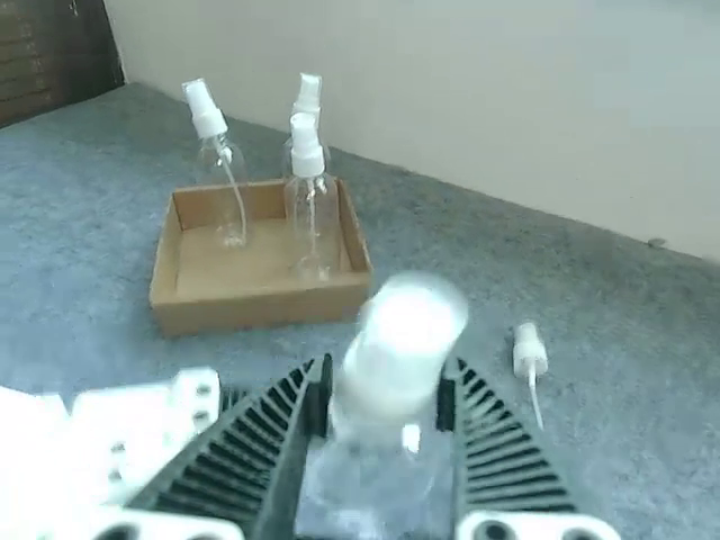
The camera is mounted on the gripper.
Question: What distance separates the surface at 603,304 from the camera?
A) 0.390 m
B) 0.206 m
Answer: A

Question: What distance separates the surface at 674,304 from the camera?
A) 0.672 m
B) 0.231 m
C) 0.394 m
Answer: C

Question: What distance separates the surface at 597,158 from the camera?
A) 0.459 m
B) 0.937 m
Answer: A

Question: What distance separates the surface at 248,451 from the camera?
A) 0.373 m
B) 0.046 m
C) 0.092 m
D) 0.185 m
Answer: C

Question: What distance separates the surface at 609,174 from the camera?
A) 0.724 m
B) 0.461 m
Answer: B

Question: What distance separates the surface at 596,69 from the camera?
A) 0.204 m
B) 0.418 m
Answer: B

